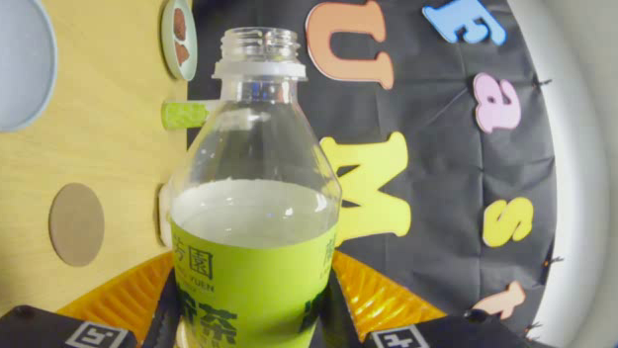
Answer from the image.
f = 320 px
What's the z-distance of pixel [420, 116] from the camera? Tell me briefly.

It's 0.927 metres away.

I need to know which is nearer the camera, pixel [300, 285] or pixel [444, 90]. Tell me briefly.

Pixel [300, 285] is closer to the camera.

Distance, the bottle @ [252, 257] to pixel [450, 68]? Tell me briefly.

That's roughly 1.079 metres.

